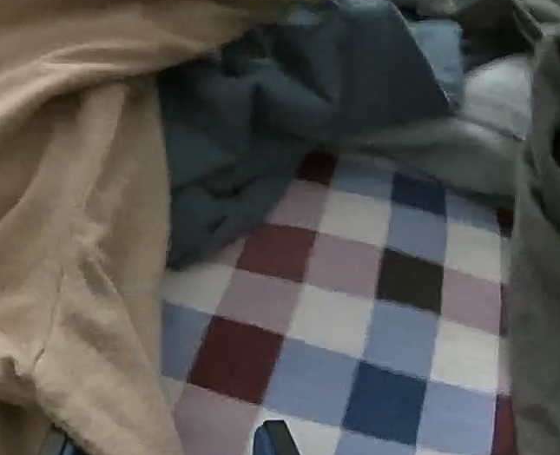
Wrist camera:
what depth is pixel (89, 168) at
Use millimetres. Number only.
149
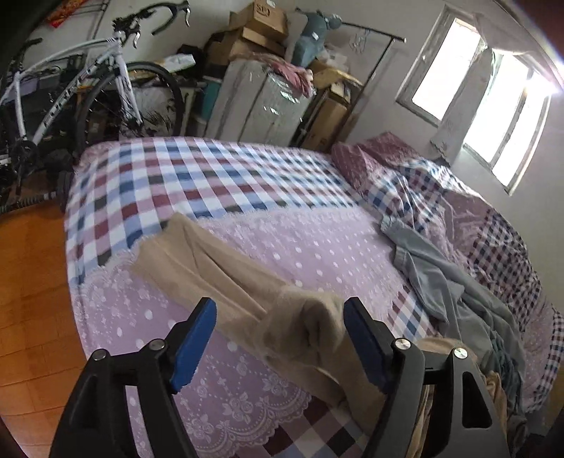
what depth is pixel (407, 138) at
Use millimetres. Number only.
1056
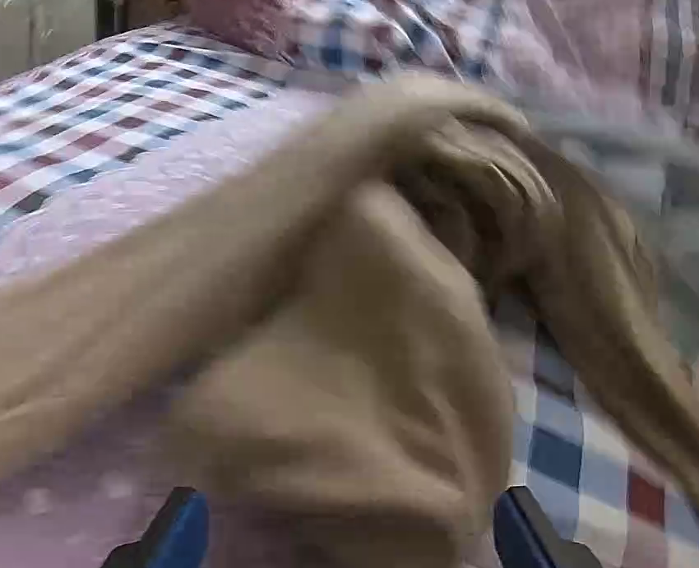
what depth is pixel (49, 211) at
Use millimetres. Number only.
253
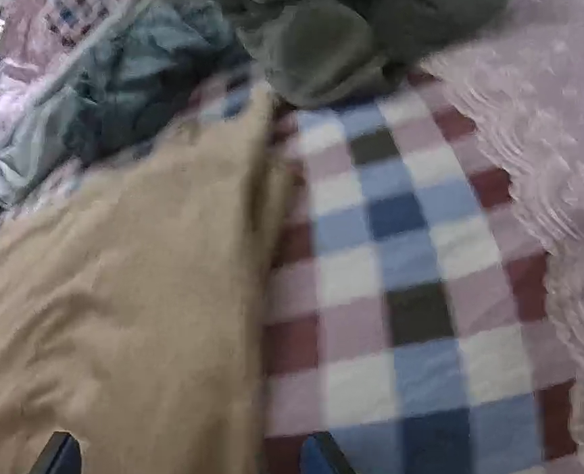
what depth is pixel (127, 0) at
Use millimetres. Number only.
649
